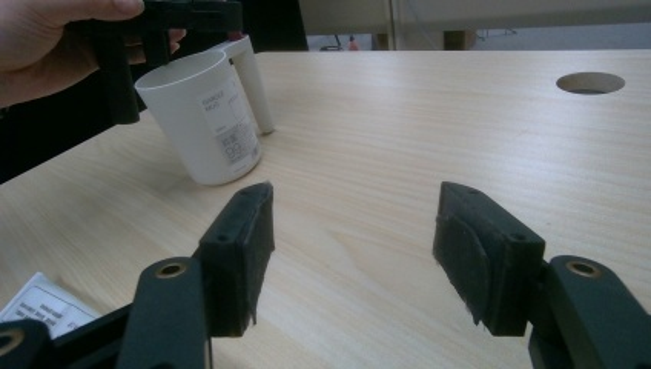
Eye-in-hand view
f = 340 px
How wide do my fingers need to spread to hold the cup @ (191, 94)?
A: 11.3 cm B: 6.9 cm
B
how long is the thing, the cup @ (191, 94)
A: 11.5 cm B: 18.1 cm
A
What depth would a depth sensor at the camera report for the cup @ (191, 94)?
A: 15.8 cm B: 37.0 cm C: 24.2 cm D: 10.3 cm
C
